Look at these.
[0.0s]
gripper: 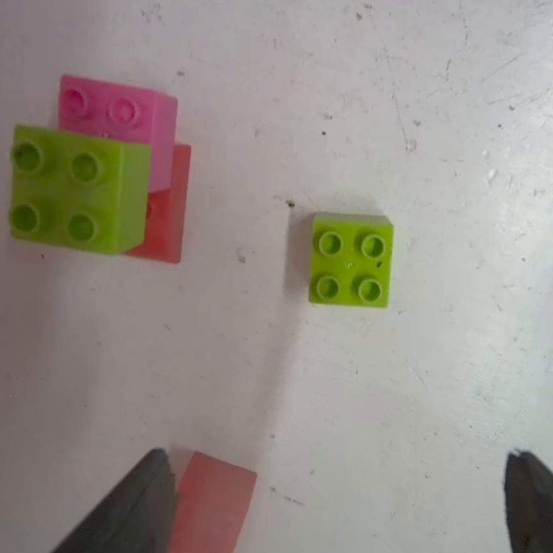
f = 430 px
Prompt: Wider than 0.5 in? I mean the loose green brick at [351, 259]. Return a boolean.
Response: true

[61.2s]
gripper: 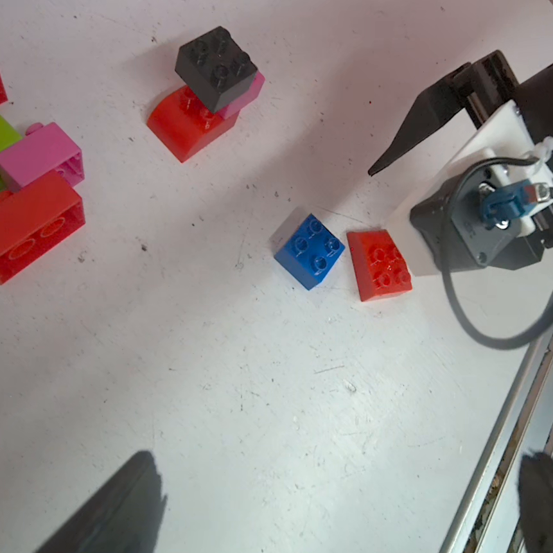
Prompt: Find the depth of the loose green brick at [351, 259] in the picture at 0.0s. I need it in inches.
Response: The loose green brick at [351, 259] in the picture at 0.0s sits about 6.5 in away.

